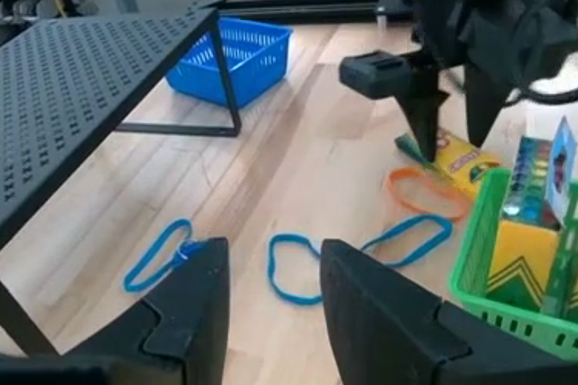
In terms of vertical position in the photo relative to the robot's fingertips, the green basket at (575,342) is further down.
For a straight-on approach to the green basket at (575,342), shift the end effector 158 mm right and 103 mm down.
